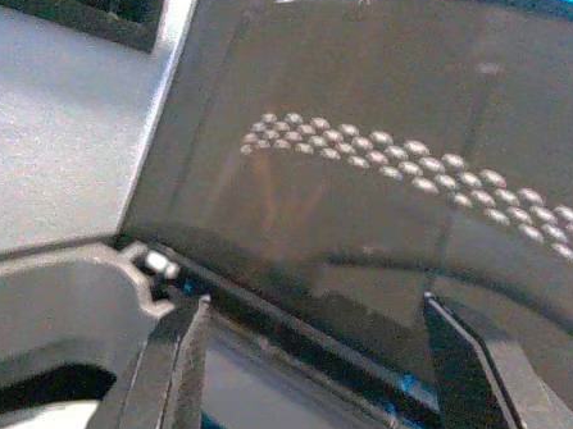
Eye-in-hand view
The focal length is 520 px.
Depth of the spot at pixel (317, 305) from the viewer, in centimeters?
The depth is 38 centimeters.
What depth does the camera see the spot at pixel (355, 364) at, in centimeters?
It's roughly 35 centimeters from the lens.
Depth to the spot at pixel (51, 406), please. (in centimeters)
Close to 39 centimeters.
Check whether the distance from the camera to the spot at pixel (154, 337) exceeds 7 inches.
no
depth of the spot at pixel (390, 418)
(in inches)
Approximately 13 inches.
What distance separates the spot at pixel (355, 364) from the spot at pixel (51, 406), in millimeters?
Looks like 241 millimeters.
